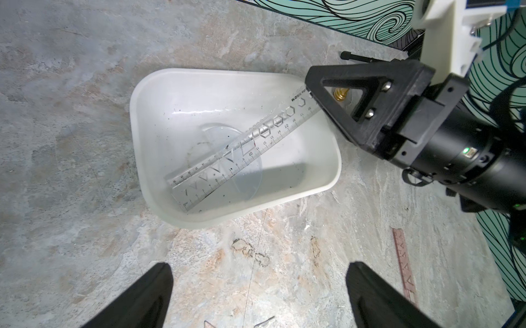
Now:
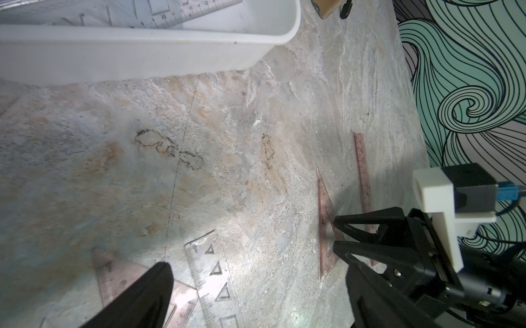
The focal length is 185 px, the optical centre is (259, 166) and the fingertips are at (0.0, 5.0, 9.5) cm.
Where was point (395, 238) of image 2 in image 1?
out of view
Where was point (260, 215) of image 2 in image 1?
[308, 307]
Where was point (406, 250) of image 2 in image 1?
out of view
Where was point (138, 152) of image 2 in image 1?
[233, 254]
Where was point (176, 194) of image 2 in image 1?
[251, 285]
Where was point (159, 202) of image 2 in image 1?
[241, 291]
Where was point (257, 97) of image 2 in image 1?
[307, 207]
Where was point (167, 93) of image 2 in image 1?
[251, 212]
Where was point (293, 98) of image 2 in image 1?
[335, 204]
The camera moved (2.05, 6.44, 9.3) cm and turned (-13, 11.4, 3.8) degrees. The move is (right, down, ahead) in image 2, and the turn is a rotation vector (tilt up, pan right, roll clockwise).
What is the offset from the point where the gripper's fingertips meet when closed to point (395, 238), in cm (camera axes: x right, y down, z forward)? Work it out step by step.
In image 1: out of view, so can't triangulate
Depth: about 23.6 cm
Right of the camera: about 17.4 cm
Down from the camera: about 8.6 cm
From the fingertips = (right, down, depth) - fingertips = (17.4, 8.6, 23.6) - (0.0, 5.0, 9.5) = (17.4, 3.6, 14.1) cm
Between the fingers? no
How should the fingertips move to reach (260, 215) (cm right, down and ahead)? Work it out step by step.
In image 1: (308, 307)
Lens distortion: small, but non-square pixels can throw off triangulation
Depth: about 20.0 cm
Right of the camera: about 0.1 cm
Down from the camera: about 4.9 cm
From the fingertips = (right, down, depth) - fingertips = (0.1, 4.9, 20.0) - (0.0, 5.0, 9.5) = (0.1, -0.1, 10.5) cm
Between the fingers? no
